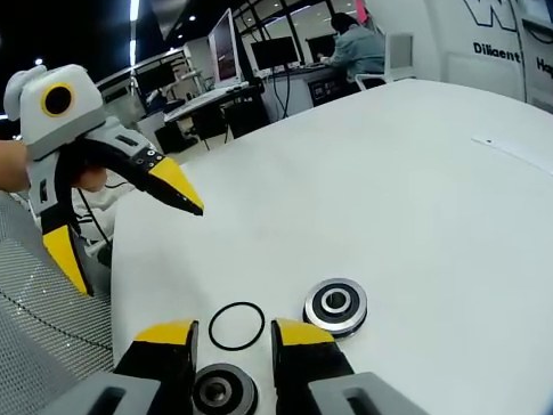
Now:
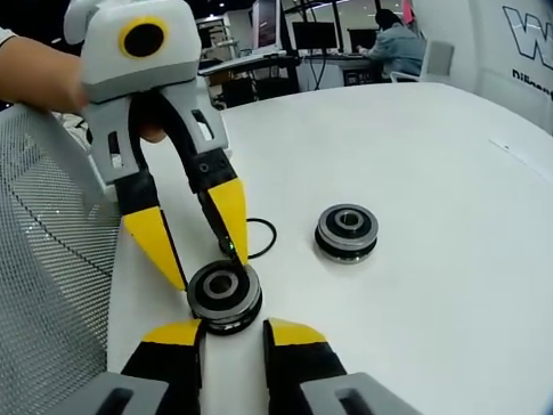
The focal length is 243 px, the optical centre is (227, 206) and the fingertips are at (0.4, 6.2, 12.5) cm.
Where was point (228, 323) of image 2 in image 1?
out of view
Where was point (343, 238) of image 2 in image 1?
[331, 323]
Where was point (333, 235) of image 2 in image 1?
[320, 320]
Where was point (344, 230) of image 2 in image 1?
[332, 314]
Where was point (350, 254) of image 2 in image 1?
[341, 335]
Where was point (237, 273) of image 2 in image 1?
[230, 380]
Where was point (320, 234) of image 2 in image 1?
[308, 317]
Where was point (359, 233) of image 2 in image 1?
[348, 314]
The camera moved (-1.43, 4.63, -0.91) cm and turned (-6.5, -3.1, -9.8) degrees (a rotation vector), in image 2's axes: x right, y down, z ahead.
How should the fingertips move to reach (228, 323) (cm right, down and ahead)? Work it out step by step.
In image 1: out of view, so can't triangulate
Depth ≈ 11.7 cm
Right of the camera ≈ 0.0 cm
Down from the camera ≈ 6.1 cm
From the fingertips = (right, down, depth) - fingertips = (0.0, 6.1, 11.7) - (0.4, 6.2, 12.5) = (-0.4, -0.1, -0.8) cm
If I closed now, would that point be between the fingertips? yes
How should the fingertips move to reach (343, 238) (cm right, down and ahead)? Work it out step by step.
In image 1: (331, 323)
Lens distortion: too large to triangulate
Depth ≈ 13.6 cm
Right of the camera ≈ 7.2 cm
Down from the camera ≈ 2.0 cm
From the fingertips = (right, down, depth) - fingertips = (7.2, 2.0, 13.6) - (0.4, 6.2, 12.5) = (6.8, -4.2, 1.1) cm
If I closed now, would that point be between the fingertips? no
